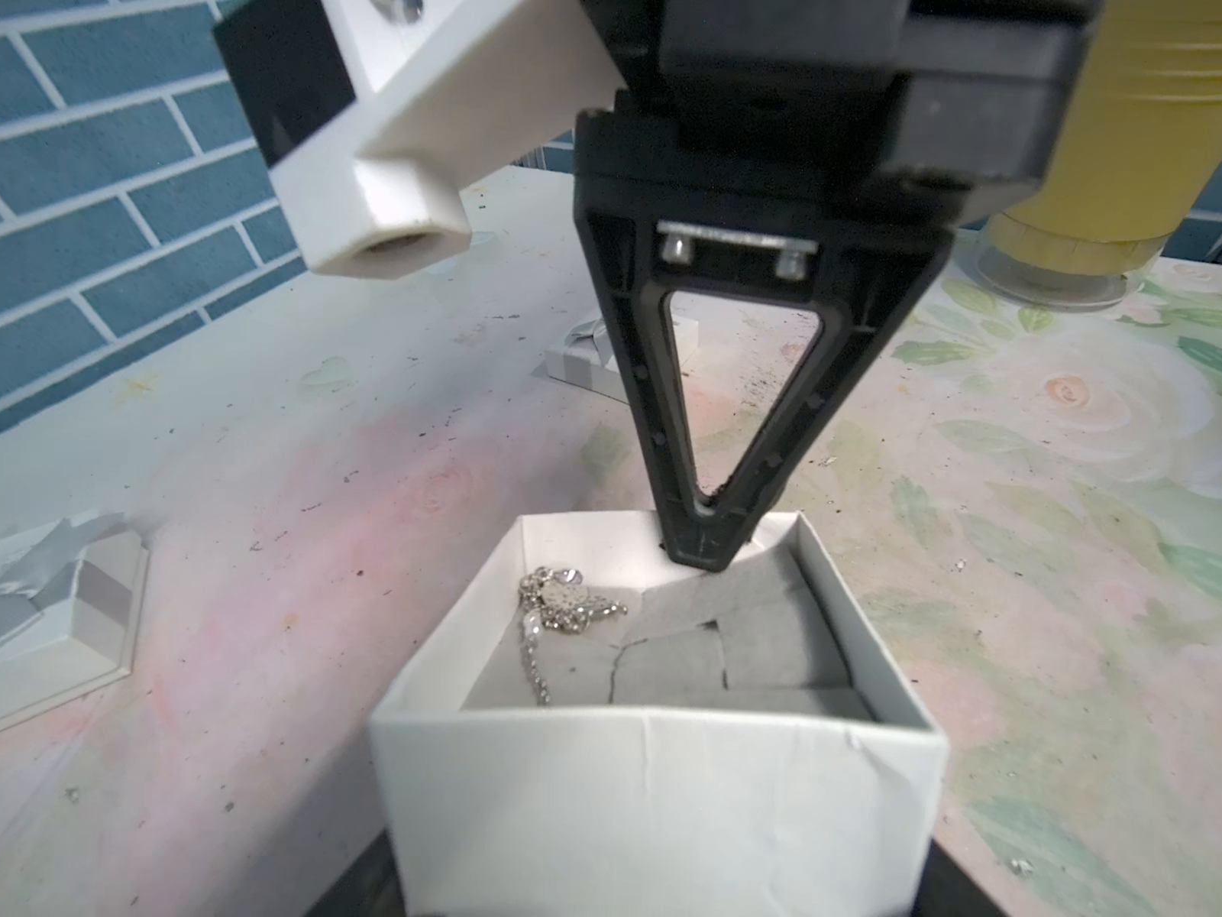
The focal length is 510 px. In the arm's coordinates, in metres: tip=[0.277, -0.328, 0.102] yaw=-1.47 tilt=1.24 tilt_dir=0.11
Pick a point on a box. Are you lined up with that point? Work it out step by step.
Box: pixel (698, 819)
Spot straight below the gripper: (660, 880)
Gap right in the picture ≈ 0.007 m
Gap up in the picture ≈ -0.013 m, ignoring height (the point only appears above the landing spot because of the viewpoint)
Picture right, in the arm's axes = (cos(yaw), sin(yaw)) = (cos(-1.47), sin(-1.47)) = (0.101, -0.995)
Picture up, in the arm's axes = (-sin(yaw), cos(yaw)) = (0.995, 0.101)
Move = gap right × picture right + gap up × picture up = 0.007 × (0.101, -0.995) + (-0.013) × (0.995, 0.101) = (-0.012, -0.008) m
Target = tip + move = (0.277, -0.328) + (-0.012, -0.008) = (0.265, -0.336) m
Distance to move = √((-0.012)² + (-0.008)²) = 0.014 m
Lined up (within 0.02 m)? 0.014 < 0.02, so yes
